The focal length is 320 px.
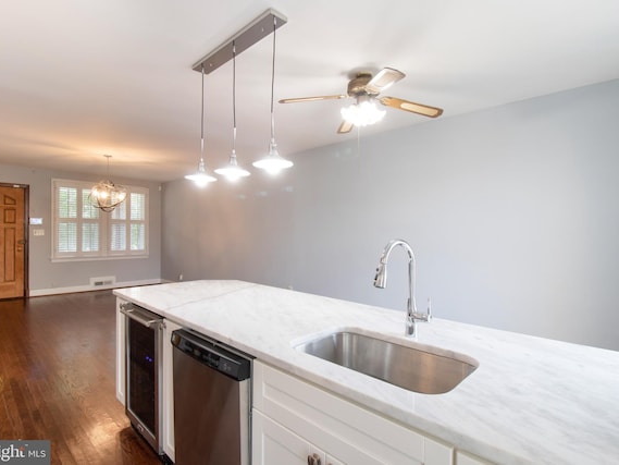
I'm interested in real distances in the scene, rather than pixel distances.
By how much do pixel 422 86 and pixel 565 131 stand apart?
1.27 m

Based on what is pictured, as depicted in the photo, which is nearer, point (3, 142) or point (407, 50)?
point (407, 50)

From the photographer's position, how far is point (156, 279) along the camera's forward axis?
25.8ft

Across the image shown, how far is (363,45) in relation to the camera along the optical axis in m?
2.02

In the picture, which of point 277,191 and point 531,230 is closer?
point 531,230

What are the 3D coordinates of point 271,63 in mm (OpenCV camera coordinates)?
(-260, -1167, 2260)

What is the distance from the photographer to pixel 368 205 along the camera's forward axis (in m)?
3.91

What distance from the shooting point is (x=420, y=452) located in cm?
81

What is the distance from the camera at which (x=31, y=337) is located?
158 inches

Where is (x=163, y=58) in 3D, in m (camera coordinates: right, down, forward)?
(-0.98, -1.17, 2.22)

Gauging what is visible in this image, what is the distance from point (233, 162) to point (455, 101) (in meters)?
2.16

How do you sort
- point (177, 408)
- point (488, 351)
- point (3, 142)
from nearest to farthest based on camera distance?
point (488, 351), point (177, 408), point (3, 142)

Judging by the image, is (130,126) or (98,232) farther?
(98,232)

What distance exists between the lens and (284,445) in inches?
45.9

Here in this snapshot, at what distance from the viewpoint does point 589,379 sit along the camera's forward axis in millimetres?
995

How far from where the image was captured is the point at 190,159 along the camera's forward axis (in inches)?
207

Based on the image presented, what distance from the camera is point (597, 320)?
249cm

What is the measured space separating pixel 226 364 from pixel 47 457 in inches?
60.9

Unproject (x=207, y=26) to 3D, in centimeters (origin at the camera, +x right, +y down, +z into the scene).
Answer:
(-58, -117, 187)

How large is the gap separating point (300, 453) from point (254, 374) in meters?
0.32

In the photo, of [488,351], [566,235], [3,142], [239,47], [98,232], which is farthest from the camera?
[98,232]

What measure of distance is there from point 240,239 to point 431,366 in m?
4.85

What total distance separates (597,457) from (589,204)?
2609 mm
